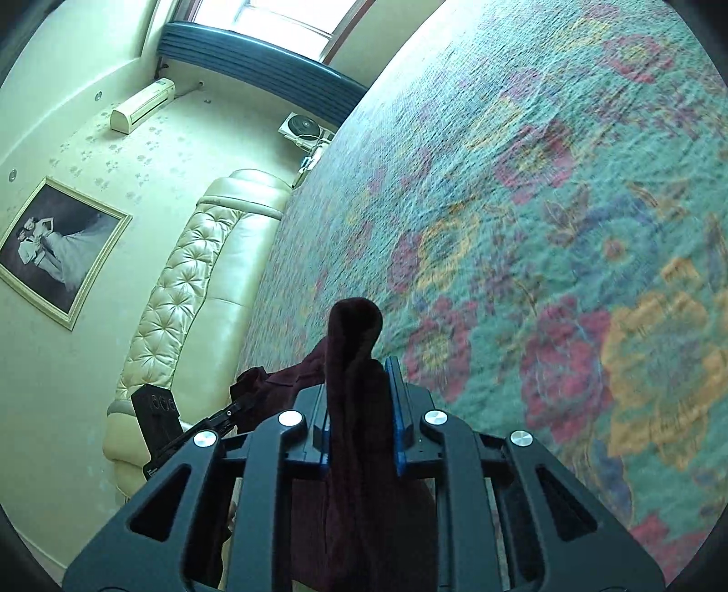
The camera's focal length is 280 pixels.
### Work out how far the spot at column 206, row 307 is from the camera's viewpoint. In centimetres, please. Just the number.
119.1

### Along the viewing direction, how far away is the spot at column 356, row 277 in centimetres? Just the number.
36.8

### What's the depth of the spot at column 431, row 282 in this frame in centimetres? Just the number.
22.8

